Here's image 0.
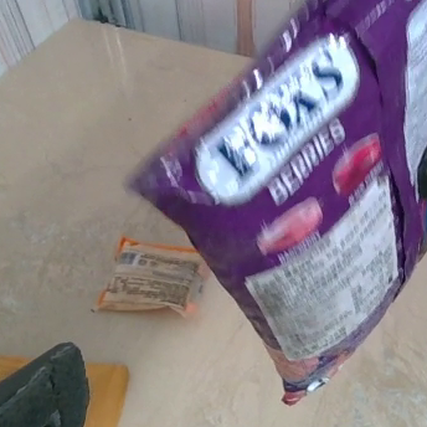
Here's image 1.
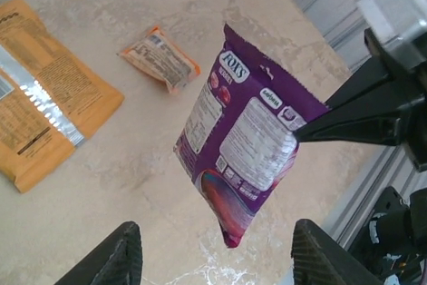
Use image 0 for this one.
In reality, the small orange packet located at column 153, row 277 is 3.3 inches wide.
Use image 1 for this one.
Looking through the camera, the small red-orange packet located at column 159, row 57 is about 19.2 inches away.
